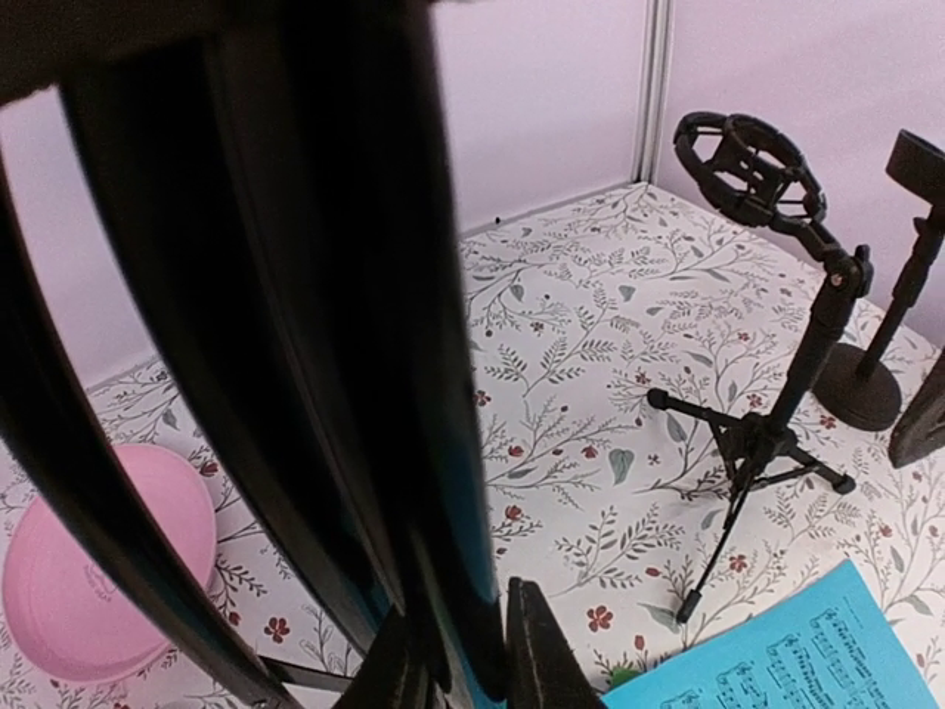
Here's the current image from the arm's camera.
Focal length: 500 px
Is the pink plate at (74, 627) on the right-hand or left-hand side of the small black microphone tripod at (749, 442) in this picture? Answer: left
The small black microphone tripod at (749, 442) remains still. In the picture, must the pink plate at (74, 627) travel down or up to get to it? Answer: up
